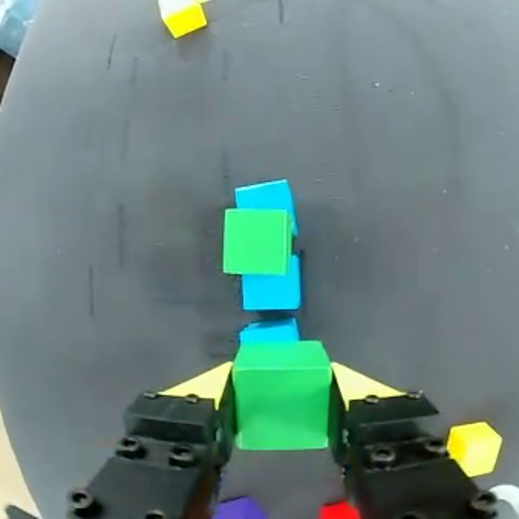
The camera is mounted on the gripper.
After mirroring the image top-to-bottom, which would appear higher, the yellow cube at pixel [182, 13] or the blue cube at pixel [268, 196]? the blue cube
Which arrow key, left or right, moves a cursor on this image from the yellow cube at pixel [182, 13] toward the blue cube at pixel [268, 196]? right
